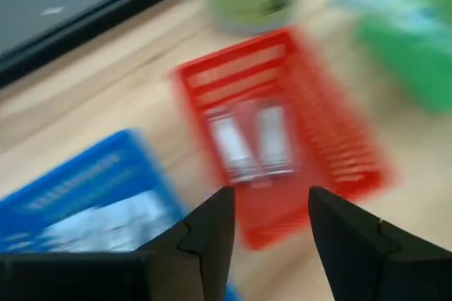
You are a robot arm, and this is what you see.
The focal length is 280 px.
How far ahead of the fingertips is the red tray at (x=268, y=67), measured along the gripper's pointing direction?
171 mm
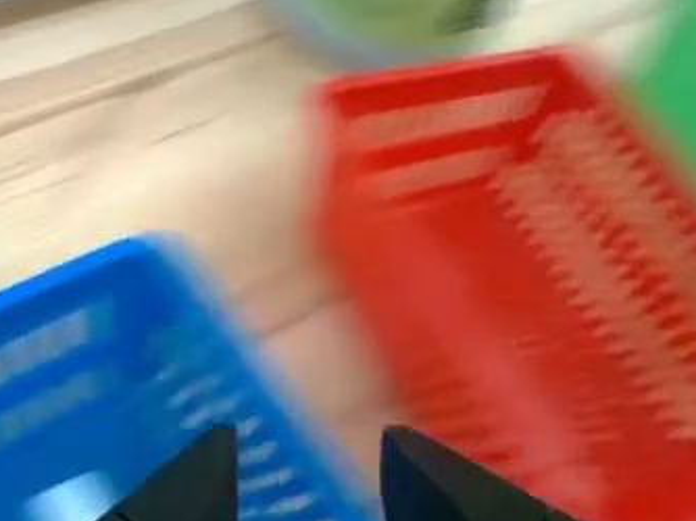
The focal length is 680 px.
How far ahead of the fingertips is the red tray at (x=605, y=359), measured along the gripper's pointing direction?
118 mm
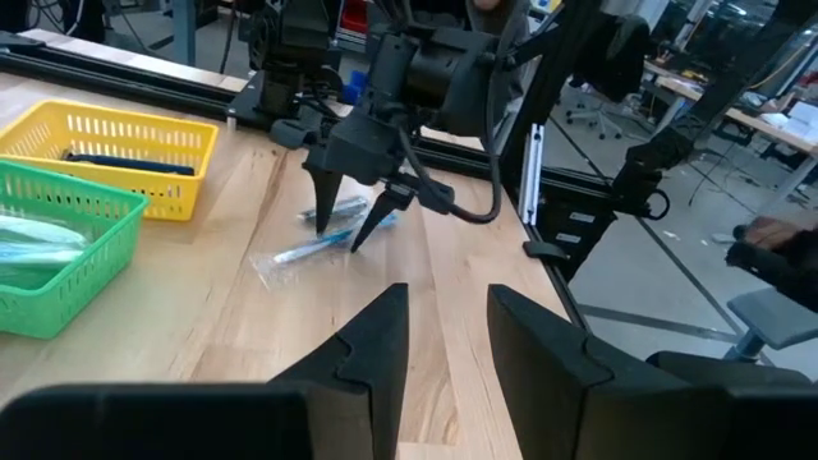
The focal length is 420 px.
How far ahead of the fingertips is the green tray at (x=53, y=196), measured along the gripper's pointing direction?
208 mm
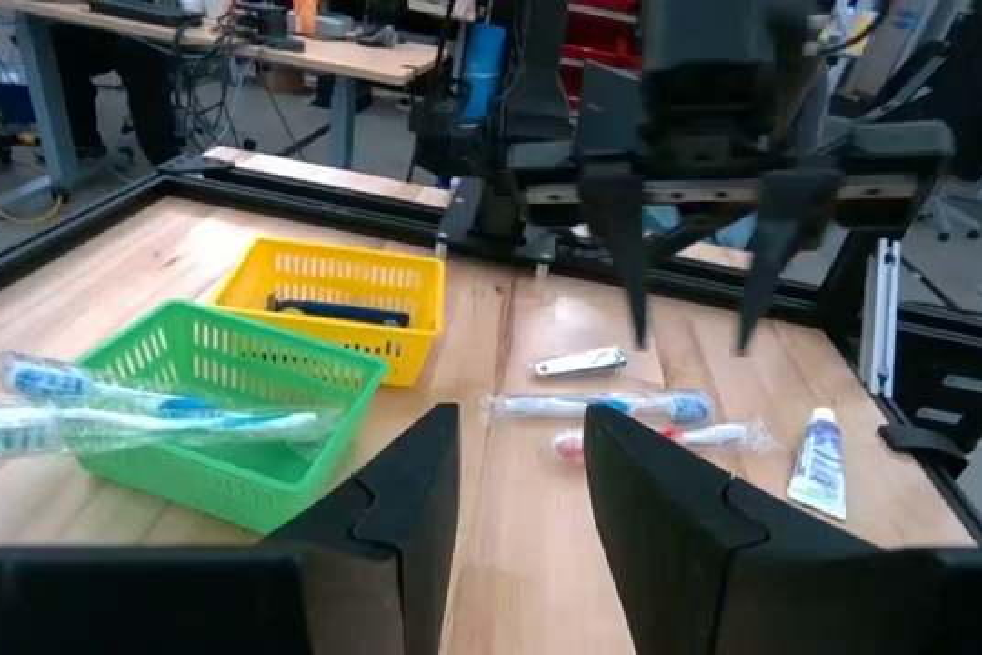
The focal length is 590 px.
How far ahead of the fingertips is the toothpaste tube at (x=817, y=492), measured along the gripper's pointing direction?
240 mm
